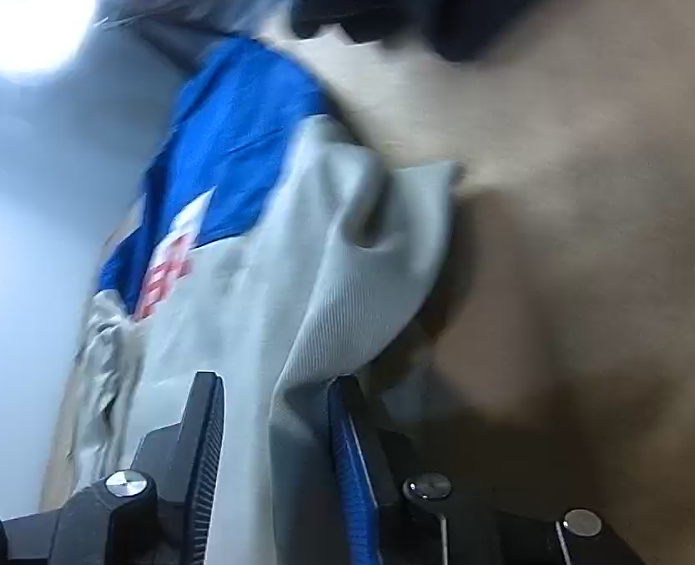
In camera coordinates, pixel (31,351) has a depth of 70.6cm.
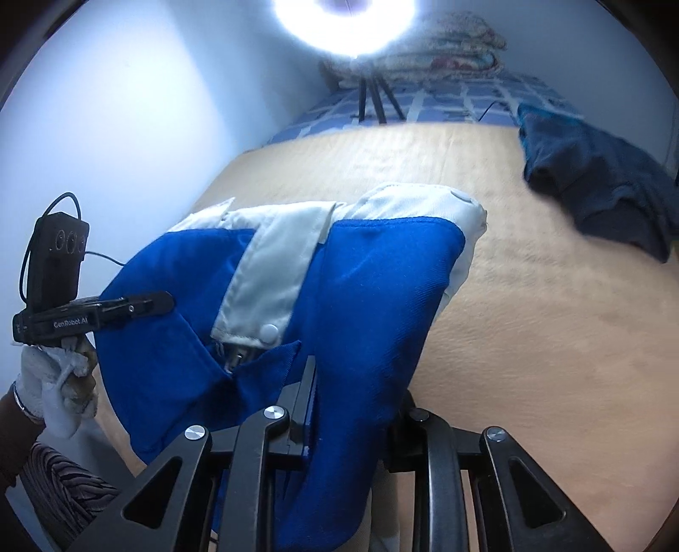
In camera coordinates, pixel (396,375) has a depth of 8.6cm.
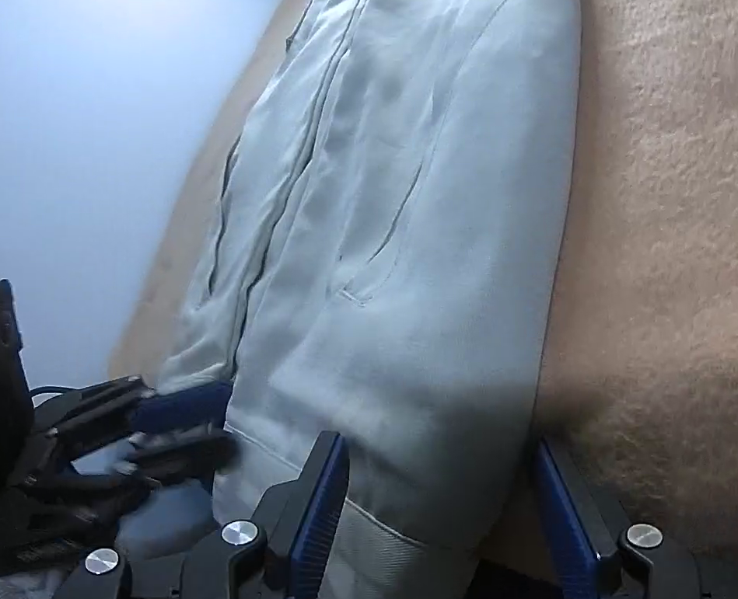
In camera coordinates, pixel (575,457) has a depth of 14.0cm.
